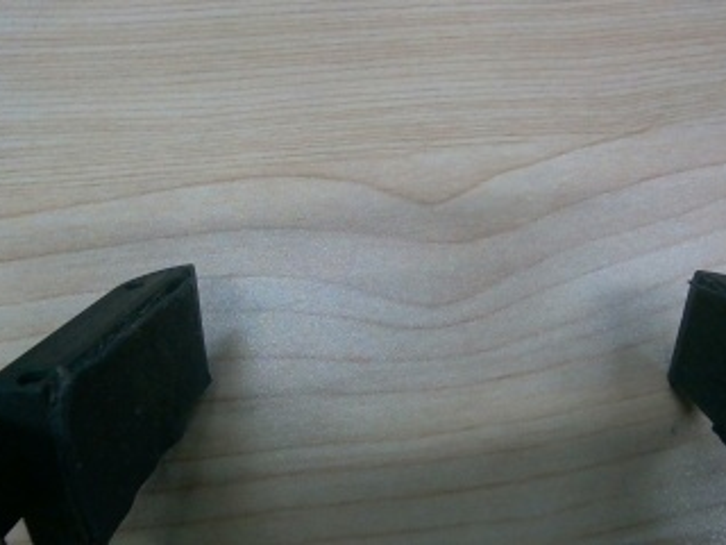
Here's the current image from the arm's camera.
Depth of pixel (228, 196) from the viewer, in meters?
around 0.143 meters
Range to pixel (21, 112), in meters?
around 0.152 meters
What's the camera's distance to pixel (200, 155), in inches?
around 5.8 inches
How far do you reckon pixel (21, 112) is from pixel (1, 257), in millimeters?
around 46 millimeters
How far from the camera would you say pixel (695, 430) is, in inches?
around 4.9 inches
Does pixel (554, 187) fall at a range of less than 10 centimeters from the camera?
no
